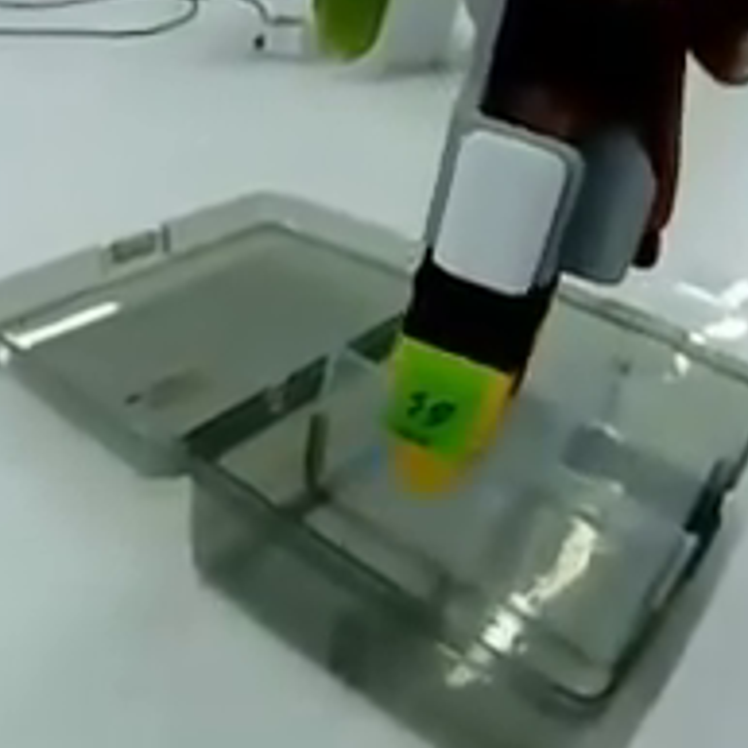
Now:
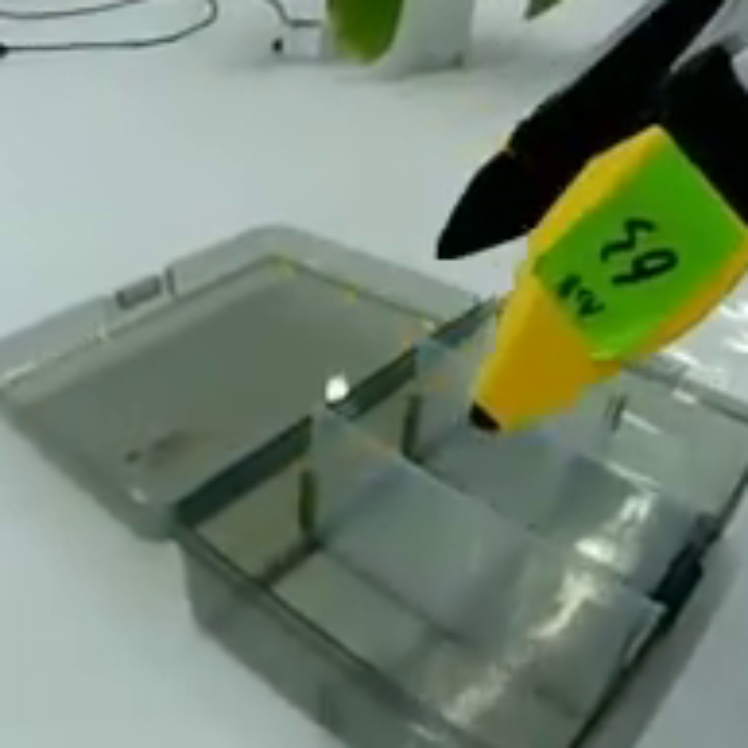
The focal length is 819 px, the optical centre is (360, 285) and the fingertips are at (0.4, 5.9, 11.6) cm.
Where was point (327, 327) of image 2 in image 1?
[325, 288]
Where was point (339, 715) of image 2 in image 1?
[354, 661]
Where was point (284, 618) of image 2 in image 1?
[312, 547]
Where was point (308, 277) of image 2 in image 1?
[304, 242]
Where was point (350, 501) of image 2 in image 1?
[359, 452]
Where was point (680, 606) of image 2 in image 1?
[706, 546]
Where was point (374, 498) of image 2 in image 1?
[383, 448]
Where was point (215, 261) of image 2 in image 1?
[211, 223]
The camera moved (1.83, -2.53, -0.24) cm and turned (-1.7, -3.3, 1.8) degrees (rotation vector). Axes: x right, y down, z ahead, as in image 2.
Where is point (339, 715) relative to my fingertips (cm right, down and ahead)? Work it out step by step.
In image 1: (354, 661)
Lens distortion: too large to triangulate
Estimated depth ≈ 18.8 cm
Right of the camera ≈ -0.6 cm
Down from the camera ≈ 11.0 cm
Offset = (right, down, depth) - fingertips = (-0.6, 11.0, 18.8) - (0.4, 5.9, 11.6) = (-1.0, 5.1, 7.2) cm
Between the fingers? no
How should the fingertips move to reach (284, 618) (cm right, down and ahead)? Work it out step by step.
In image 1: (312, 547)
Lens distortion: too large to triangulate
Estimated depth ≈ 17.9 cm
Right of the camera ≈ -1.8 cm
Down from the camera ≈ 7.8 cm
Offset = (right, down, depth) - fingertips = (-1.8, 7.8, 17.9) - (0.4, 5.9, 11.6) = (-2.2, 1.9, 6.3) cm
Between the fingers? no
